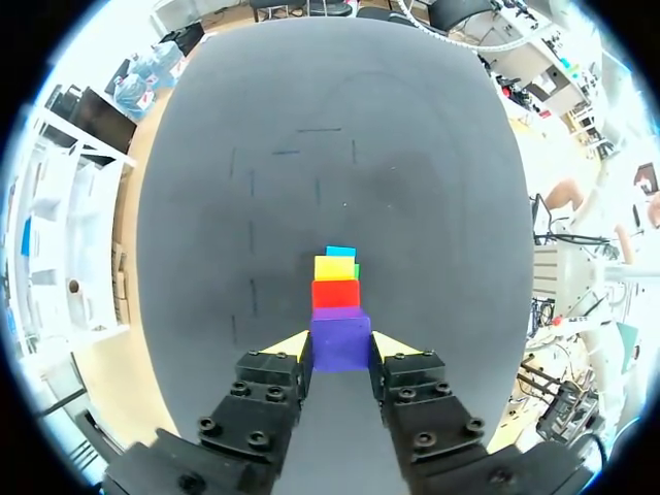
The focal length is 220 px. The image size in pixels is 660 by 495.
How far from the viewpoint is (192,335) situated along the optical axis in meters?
0.24

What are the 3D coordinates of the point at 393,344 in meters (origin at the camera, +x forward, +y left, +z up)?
(0.097, -0.026, -0.046)

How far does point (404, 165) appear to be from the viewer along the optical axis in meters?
0.27

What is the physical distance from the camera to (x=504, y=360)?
0.27 metres

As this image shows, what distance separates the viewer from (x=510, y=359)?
275 millimetres

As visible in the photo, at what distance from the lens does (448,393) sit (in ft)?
0.20

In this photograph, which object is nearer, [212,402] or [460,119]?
[212,402]

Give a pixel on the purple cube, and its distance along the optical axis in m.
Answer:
[340,341], 0.111 m

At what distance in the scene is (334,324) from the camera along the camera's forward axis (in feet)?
0.37

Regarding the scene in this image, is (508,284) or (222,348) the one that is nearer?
(222,348)

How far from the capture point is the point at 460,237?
0.882ft

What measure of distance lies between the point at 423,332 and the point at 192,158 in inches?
16.15

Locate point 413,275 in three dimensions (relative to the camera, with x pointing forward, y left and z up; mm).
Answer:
(262, -92, -30)

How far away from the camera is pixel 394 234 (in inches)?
10.29

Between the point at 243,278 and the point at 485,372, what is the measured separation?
1.337 ft

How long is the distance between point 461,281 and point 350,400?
22.8cm

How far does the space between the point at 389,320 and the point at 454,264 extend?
116 millimetres

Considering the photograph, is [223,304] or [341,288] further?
[223,304]
